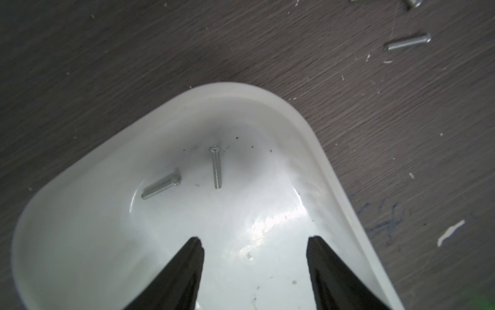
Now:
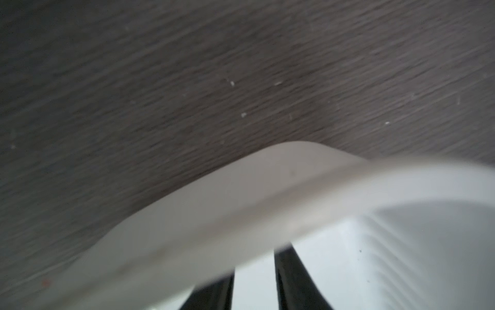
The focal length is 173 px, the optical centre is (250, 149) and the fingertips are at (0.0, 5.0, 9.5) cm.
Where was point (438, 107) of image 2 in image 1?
[328, 83]
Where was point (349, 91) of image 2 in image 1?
[263, 81]
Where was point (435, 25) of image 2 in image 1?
[309, 35]
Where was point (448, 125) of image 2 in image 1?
[341, 94]
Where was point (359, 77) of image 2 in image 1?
[267, 73]
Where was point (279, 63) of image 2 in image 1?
[216, 71]
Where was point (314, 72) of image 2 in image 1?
[238, 73]
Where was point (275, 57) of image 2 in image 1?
[213, 68]
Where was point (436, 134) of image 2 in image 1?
[334, 101]
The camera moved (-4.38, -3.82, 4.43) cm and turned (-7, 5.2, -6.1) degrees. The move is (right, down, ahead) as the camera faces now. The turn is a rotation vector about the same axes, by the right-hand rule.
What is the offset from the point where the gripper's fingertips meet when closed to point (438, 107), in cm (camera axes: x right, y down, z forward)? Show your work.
In image 1: (328, 83)
Lens distortion: small
Without the rotation = (328, 83) rotated by (7, -5.2, 6.1) degrees = (321, 69)
Parallax in x = 321 - 438 = -117 px
Pixels from centre = 321 - 250 = 71 px
Depth = (focal length * move right - pixels from centre * move ahead) / parallax = (173 * (-4.38) - 71 * 4.43) / (-117) = (-757.74 - 314.53) / (-117) = -1072.27 / (-117) = 9.2 cm
Right of the camera = (x - centre x) * depth / focal length = (438 - 250) * 9.2 / 173 = 10.0 cm
Down from the camera = (y - centre y) * depth / focal length = (107 - 149) * 9.2 / 173 = -2.2 cm
From the fingertips = (right, down, depth) - fingertips = (10.0, -2.2, 9.2) - (0.0, 5.0, 9.5) = (10.0, -7.2, -0.3) cm
Would closing now pinch that exact spot? no
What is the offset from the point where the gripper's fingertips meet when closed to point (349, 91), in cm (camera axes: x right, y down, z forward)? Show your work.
In image 1: (263, 81)
Lens distortion: small
Without the rotation = (263, 81) rotated by (7, -5.2, 6.1) degrees = (256, 57)
Parallax in x = 256 - 349 = -93 px
Pixels from centre = 256 - 250 = 6 px
Depth = (focal length * move right - pixels from centre * move ahead) / parallax = (173 * (-4.38) - 6 * 4.43) / (-93) = (-757.74 - 26.58) / (-93) = -784.32 / (-93) = 8.4 cm
Right of the camera = (x - centre x) * depth / focal length = (349 - 250) * 8.4 / 173 = 4.8 cm
Down from the camera = (y - centre y) * depth / focal length = (91 - 149) * 8.4 / 173 = -2.8 cm
From the fingertips = (right, down, depth) - fingertips = (4.8, -2.8, 8.4) - (0.0, 5.0, 9.5) = (4.8, -7.8, -1.1) cm
Would closing now pinch that exact spot? no
